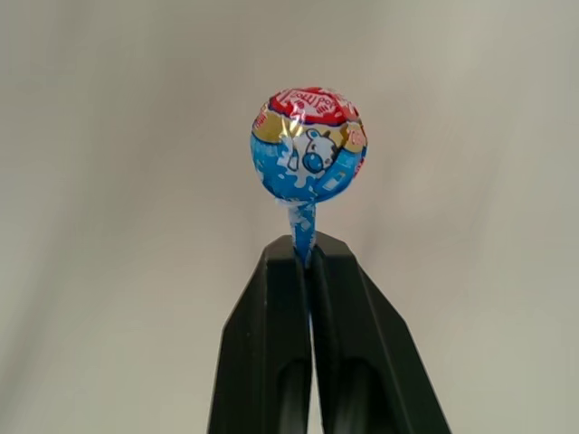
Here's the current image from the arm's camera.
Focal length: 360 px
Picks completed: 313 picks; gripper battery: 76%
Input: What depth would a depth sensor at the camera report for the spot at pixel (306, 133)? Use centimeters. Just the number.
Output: 7.7
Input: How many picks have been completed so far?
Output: So far, 313 picks have been completed.
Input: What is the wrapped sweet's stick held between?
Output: the two black gripper fingers
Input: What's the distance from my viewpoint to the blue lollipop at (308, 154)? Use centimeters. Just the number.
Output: 7.7
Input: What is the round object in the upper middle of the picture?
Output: It is a lollipop in a shiny wrapper.
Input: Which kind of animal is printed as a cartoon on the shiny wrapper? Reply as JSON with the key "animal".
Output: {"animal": "cow"}
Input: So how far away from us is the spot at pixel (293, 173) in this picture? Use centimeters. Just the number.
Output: 7.8
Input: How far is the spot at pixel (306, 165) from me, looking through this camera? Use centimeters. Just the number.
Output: 7.7
